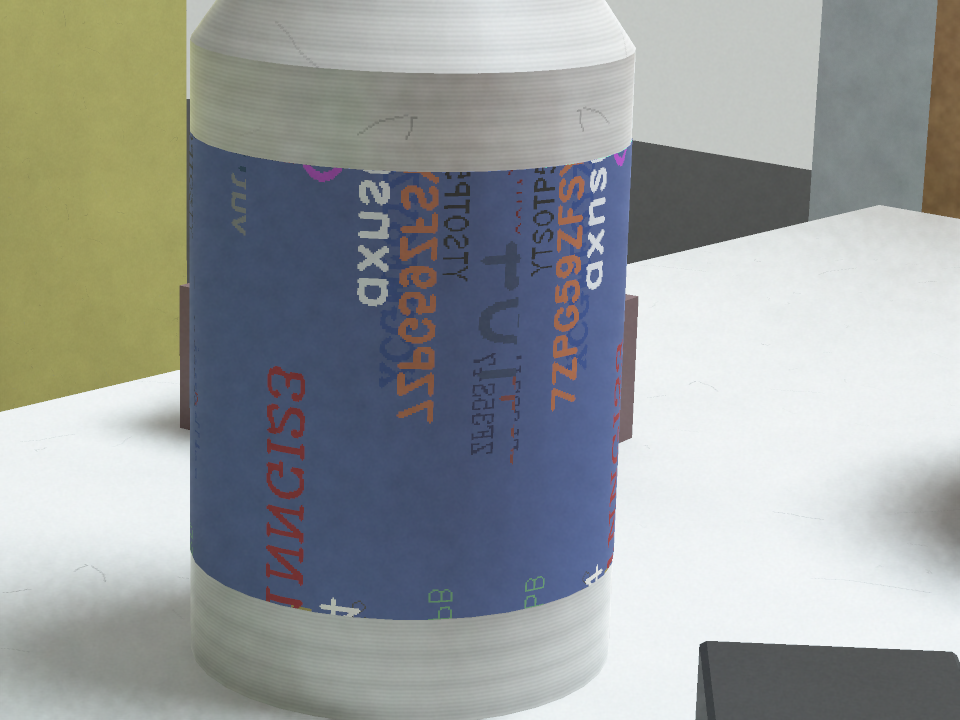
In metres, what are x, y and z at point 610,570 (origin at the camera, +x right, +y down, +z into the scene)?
(0.019, 0.030, 0.351)

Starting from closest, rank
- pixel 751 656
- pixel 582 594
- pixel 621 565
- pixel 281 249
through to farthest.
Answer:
pixel 751 656, pixel 281 249, pixel 582 594, pixel 621 565

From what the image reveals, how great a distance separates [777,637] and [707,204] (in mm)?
4785

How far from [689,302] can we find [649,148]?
5222mm

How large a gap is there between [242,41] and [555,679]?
0.10 m

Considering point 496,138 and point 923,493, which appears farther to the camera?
point 923,493

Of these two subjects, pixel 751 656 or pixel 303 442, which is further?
pixel 303 442

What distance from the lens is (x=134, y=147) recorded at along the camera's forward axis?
0.89 m

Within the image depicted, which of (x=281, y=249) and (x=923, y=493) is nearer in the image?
(x=281, y=249)

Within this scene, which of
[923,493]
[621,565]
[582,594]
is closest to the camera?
[582,594]

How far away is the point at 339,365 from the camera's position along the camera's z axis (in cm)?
31.9

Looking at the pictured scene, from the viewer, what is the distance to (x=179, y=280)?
91.7cm

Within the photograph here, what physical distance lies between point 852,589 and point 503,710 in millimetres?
78

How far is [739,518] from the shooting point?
42.0 centimetres

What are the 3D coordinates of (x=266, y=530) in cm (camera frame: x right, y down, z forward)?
(-2.9, 2.3, 33.0)

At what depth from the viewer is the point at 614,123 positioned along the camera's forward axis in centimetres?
32.7

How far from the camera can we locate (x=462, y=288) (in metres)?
0.32

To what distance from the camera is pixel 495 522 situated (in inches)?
12.85

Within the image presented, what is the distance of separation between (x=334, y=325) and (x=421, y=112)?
0.099 ft

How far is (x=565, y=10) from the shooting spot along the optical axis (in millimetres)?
320

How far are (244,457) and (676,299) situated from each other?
0.26 metres

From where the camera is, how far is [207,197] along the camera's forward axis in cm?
32.8

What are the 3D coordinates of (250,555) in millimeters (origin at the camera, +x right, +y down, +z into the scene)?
(-31, 26, 332)
